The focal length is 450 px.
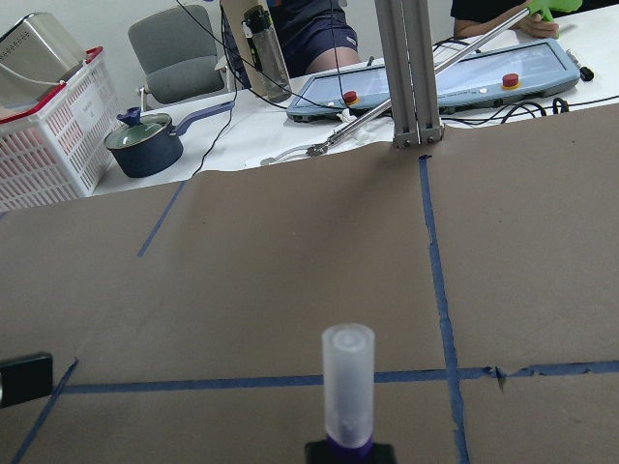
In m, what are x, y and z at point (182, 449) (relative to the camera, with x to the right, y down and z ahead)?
(-0.110, 0.188, 0.383)

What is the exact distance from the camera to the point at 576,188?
0.497m

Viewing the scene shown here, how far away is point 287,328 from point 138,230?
348 mm

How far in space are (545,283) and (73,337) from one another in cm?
52.2

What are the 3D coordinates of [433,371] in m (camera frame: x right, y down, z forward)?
(0.103, 0.118, 0.374)

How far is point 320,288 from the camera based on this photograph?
19.13 inches

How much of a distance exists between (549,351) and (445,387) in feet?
0.292

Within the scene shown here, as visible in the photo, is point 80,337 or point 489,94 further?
point 489,94

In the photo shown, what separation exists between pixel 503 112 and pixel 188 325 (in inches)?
27.74

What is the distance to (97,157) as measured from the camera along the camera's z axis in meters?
1.104

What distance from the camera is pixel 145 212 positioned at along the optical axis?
0.727 m

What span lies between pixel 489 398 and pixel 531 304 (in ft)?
0.334

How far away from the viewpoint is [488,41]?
109.1 cm

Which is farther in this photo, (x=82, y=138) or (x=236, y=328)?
(x=82, y=138)

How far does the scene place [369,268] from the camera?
490 millimetres

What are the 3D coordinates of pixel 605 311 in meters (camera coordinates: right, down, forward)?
(0.248, 0.068, 0.374)

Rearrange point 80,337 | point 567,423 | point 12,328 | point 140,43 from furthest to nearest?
point 140,43
point 12,328
point 80,337
point 567,423

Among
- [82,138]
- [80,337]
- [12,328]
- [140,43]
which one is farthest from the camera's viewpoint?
[140,43]

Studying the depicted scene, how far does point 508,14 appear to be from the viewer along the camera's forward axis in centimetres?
117.6

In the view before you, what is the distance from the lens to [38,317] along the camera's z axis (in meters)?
0.585

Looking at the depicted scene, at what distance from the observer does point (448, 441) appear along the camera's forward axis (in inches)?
12.93

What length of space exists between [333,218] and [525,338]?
0.896 ft

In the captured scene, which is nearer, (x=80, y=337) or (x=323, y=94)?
(x=80, y=337)
